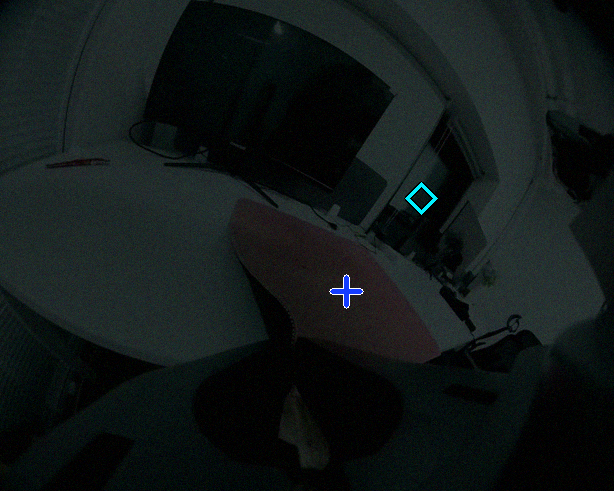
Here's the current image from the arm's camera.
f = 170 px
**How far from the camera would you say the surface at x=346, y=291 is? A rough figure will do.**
28 cm

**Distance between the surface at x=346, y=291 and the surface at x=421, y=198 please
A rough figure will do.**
141 cm

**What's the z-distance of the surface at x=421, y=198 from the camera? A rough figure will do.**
127 cm

